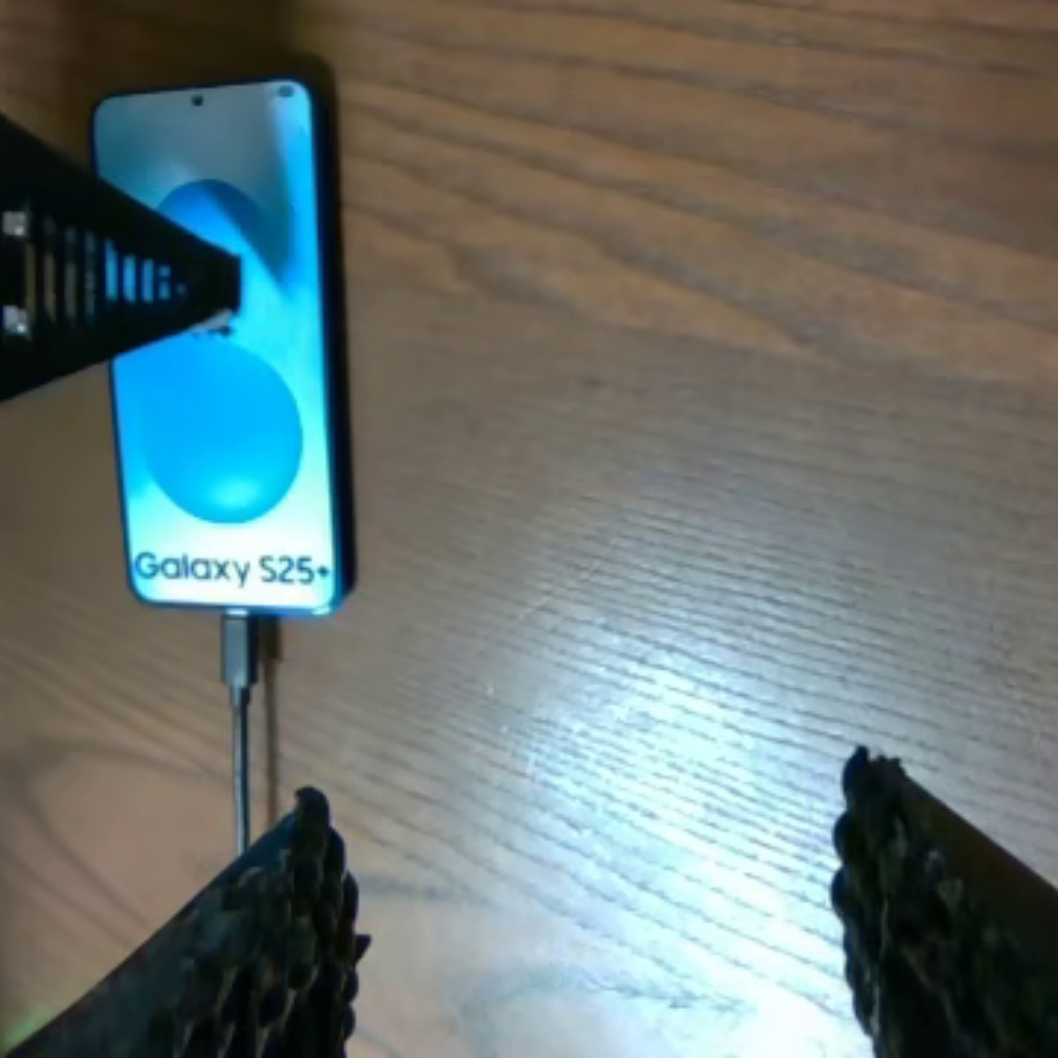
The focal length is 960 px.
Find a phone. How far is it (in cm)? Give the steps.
Pixel: (213, 151)
Endpoints: (210, 85), (243, 610)
Size in the image = √((243 - 210)² + (610 - 85)²) = 526 px
Real size ≈ 15.7 cm
Depth = focal length · real size / size in the image = 960 · 15.7 / 526 = 28.7 cm
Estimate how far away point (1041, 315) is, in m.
0.21
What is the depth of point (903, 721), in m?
0.23
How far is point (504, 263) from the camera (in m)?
0.26
